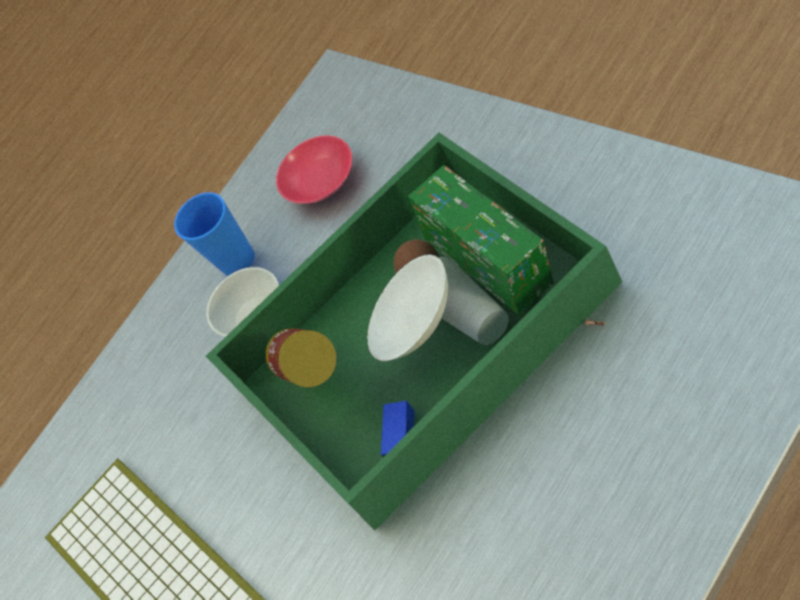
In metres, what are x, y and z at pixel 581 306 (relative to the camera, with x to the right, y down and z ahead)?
(0.205, 0.007, 1.509)

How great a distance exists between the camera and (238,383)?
1.57 m

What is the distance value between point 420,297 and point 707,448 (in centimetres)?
37.6

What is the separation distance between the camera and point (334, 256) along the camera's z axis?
5.412 feet

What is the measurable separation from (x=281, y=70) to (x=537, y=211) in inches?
61.53

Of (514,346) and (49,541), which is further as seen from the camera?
(49,541)

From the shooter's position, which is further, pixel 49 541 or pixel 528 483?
pixel 49 541

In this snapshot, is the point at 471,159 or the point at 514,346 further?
the point at 471,159

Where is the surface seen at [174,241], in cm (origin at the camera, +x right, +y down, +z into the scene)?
(-47.8, -12.4, 283.4)

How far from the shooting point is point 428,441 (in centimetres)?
146.0

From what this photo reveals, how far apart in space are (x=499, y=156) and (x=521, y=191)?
0.15 meters

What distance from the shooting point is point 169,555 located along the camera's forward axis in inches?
61.08

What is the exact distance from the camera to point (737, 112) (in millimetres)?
2454

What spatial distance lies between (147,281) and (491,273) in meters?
1.45

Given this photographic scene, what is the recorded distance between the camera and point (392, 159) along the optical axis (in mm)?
1776

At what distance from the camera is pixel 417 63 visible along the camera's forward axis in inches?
111.86

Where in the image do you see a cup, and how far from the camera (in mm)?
(471, 307), 1521 mm

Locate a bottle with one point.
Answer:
(301, 357)

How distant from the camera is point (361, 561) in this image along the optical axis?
1471 millimetres
